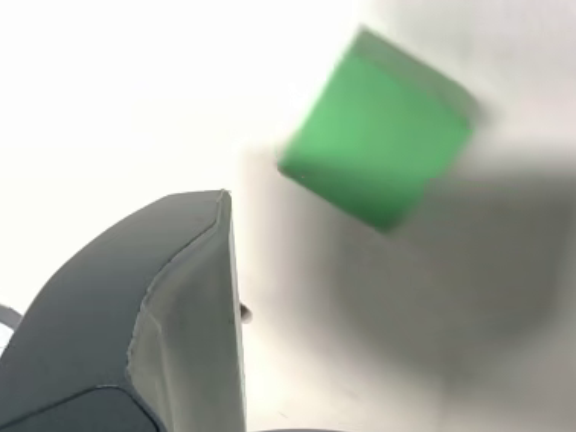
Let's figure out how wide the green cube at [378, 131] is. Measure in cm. About 4.0 cm.
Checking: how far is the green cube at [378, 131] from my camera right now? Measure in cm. About 16.1 cm.
